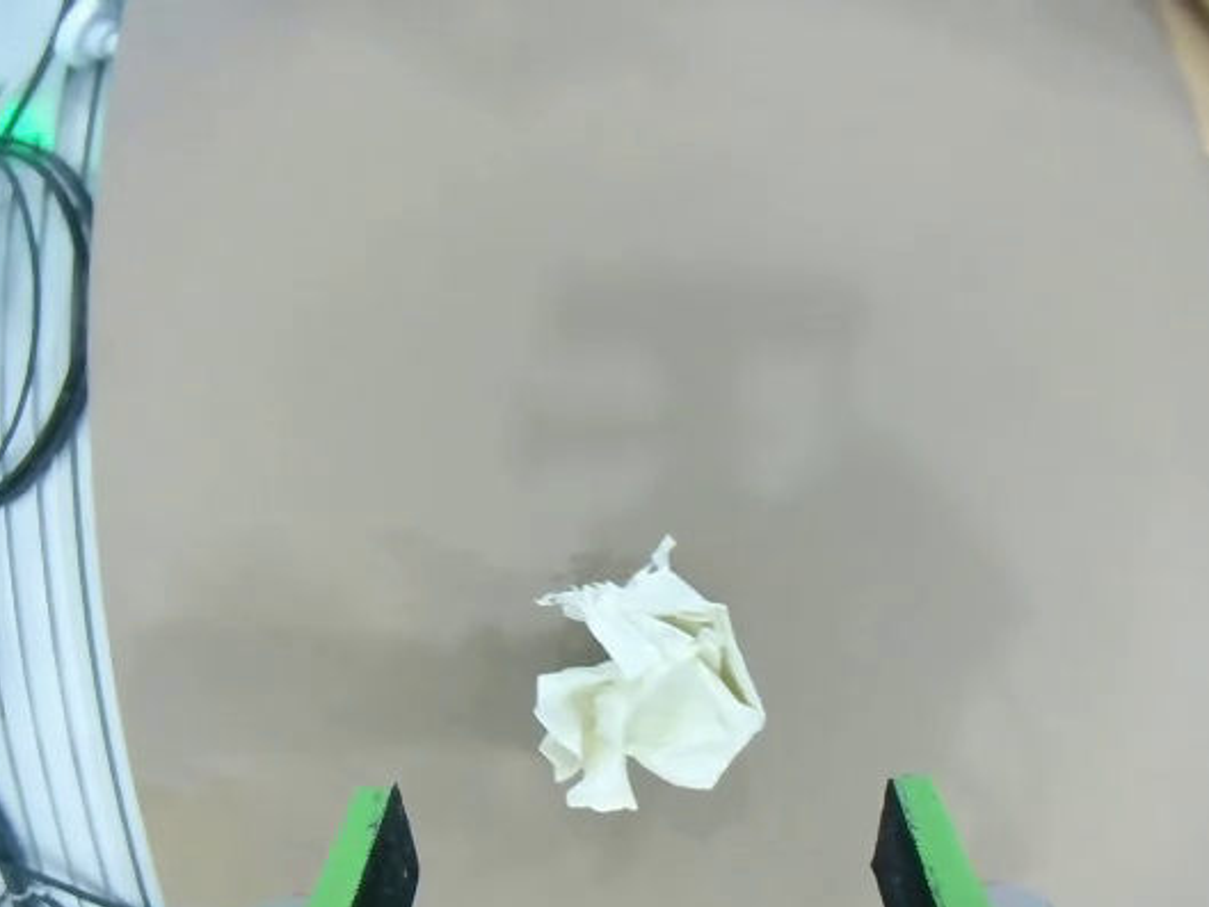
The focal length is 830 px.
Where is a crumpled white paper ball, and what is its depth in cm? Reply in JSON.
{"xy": [641, 707], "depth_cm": 20.4}
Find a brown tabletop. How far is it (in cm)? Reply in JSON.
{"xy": [956, 343], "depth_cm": 20.5}
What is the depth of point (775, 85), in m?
0.20
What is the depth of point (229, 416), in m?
0.21
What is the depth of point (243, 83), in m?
0.20
